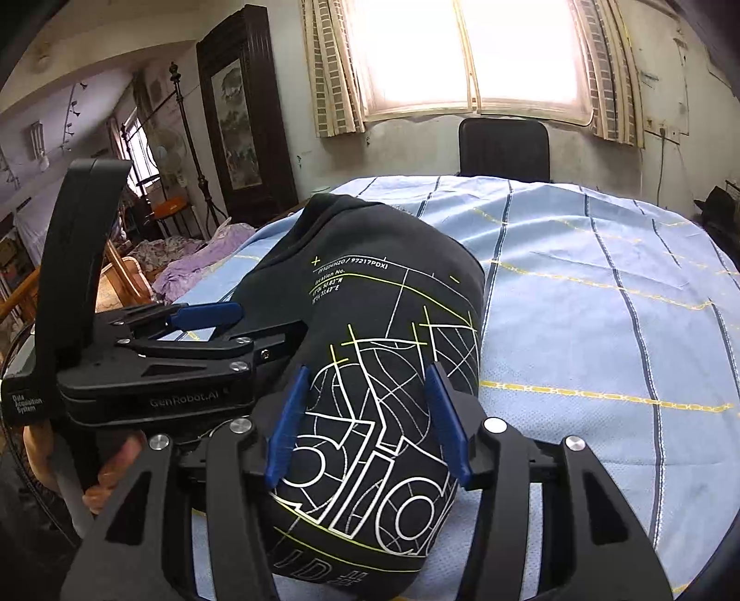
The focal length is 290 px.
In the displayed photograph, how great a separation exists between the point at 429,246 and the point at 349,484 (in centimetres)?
13.7

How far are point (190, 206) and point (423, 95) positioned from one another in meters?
2.192

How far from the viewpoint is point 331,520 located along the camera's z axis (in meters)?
0.069

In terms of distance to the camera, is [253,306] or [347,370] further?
[253,306]

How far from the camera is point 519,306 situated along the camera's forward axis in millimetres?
237

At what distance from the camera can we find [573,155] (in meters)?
0.909

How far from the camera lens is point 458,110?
3.438 feet

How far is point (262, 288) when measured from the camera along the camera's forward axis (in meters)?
0.199

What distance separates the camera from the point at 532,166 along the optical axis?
101.2cm

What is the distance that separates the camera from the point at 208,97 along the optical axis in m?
1.343

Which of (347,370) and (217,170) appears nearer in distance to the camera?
(347,370)

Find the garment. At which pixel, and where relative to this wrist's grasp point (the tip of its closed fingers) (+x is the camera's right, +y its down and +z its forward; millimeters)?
(393, 323), offset (11, -27, -3)

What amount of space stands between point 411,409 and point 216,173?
2205mm

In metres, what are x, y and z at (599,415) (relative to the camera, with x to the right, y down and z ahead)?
(0.159, 0.077, 0.135)

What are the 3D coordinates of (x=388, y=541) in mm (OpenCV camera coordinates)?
(7, 80, 70)

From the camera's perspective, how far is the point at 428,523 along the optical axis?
8.1cm

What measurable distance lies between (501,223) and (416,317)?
0.328 metres

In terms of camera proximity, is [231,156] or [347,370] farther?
[231,156]
